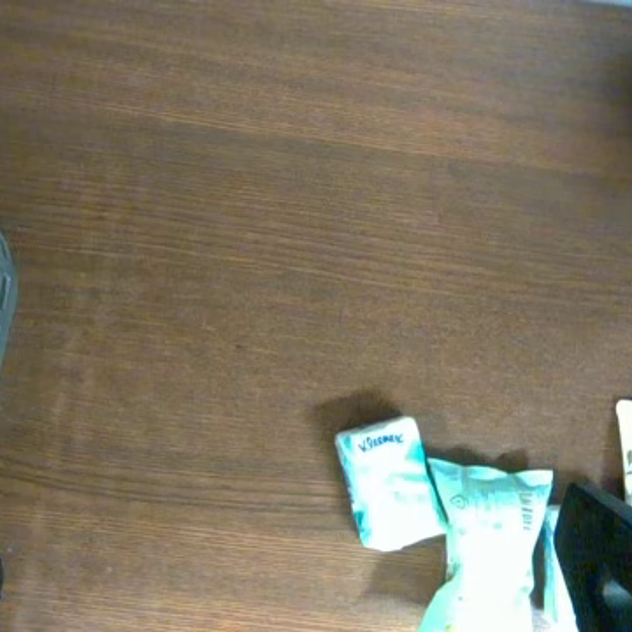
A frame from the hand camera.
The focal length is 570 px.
The arm's lateral step to align the jaws with the pale green wipes pack at [494, 501] is 134 mm right.
Counting only the direction the gripper points, the pale green wipes pack at [494, 501] is ahead of the jaw tips by 197 mm.
